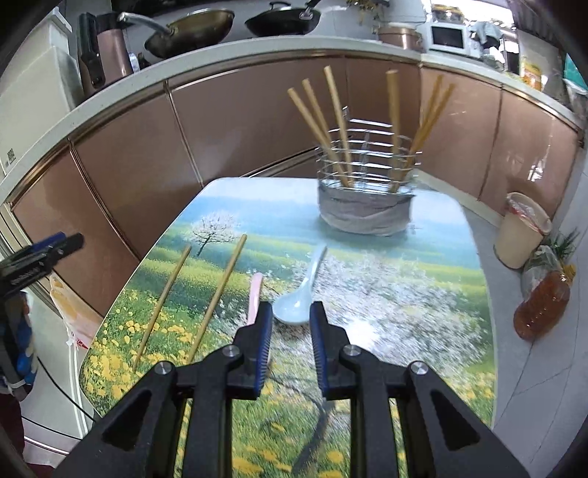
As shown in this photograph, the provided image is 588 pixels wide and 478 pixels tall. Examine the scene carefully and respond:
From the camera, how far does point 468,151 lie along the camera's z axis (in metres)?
0.80

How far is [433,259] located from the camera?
0.938ft

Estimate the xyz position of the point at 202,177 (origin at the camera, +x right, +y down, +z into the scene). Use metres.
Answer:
(-0.229, -0.182, 0.533)

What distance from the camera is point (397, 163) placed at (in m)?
0.25

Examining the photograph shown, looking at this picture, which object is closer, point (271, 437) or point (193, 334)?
point (271, 437)

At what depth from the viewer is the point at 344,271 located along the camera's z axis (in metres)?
0.30

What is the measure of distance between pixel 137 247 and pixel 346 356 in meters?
0.62

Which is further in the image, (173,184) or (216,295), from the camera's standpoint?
(173,184)

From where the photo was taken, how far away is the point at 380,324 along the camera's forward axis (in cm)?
23.8

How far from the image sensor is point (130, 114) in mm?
334

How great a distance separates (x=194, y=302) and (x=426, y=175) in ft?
4.49

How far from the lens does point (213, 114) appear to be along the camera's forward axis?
0.45m

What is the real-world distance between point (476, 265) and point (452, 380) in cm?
18.4

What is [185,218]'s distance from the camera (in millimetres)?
447

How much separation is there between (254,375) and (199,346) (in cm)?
22.0

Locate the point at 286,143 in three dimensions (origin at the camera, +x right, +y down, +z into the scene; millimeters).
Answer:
(-15, -309, 618)

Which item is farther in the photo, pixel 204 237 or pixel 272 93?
pixel 272 93

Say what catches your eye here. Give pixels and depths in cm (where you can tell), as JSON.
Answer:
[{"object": "cream bin", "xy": [522, 232]}, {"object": "pink spoon", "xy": [255, 294], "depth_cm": 27.9}, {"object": "pale blue spoon", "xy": [305, 287], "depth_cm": 27.7}, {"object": "oil bottle", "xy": [544, 305]}, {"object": "wire holder", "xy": [364, 206]}]
